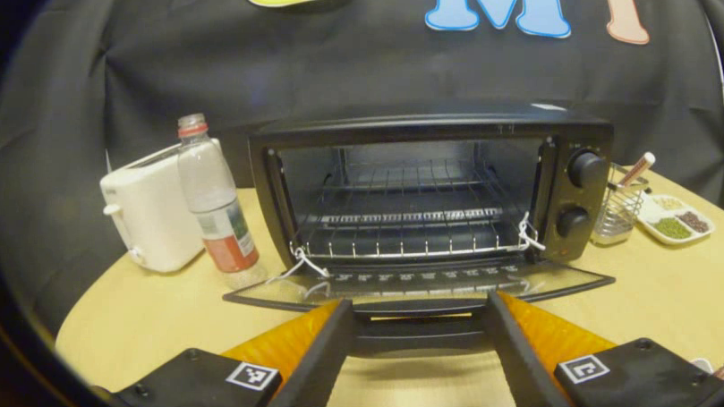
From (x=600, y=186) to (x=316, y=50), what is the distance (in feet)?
1.885

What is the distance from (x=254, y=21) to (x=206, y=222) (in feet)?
1.699

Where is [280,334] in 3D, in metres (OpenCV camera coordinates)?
(-0.039, 0.067, 0.114)

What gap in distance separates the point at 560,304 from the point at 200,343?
15.80 inches

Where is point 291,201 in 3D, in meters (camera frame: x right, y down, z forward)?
(-0.073, -0.001, 0.288)

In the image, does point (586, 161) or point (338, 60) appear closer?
point (586, 161)

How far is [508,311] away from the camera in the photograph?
11.6 centimetres

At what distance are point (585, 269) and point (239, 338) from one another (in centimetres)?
41.8

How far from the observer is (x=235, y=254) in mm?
319

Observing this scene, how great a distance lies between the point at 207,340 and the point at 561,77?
2.739 feet

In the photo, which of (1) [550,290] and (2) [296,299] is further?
(2) [296,299]

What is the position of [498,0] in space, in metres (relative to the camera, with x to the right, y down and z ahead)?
(0.274, -0.498, 0.417)

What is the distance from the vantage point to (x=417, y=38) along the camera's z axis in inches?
19.22

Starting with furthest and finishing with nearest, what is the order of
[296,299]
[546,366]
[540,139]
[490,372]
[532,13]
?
[532,13] → [296,299] → [540,139] → [490,372] → [546,366]

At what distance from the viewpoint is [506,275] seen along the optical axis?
11.28 inches

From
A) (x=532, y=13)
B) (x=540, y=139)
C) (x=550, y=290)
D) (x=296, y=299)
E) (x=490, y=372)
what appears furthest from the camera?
(x=532, y=13)

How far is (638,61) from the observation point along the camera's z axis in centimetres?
39.7

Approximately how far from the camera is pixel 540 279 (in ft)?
0.896

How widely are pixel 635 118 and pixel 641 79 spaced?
0.135 m

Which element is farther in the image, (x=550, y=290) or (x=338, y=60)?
(x=338, y=60)

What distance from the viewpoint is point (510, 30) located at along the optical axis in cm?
44.8

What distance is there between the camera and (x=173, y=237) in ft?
1.177

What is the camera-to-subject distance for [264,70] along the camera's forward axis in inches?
21.32
